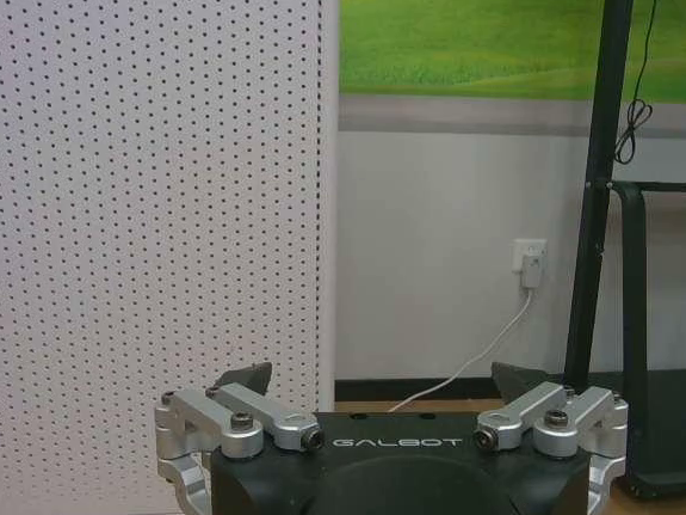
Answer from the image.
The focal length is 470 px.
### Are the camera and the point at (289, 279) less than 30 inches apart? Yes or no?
yes

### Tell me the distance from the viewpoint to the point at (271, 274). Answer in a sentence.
The point at (271, 274) sits about 25.1 inches away.

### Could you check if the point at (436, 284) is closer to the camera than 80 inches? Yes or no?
yes

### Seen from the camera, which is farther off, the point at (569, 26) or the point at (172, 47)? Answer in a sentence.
The point at (569, 26) lies farther out.

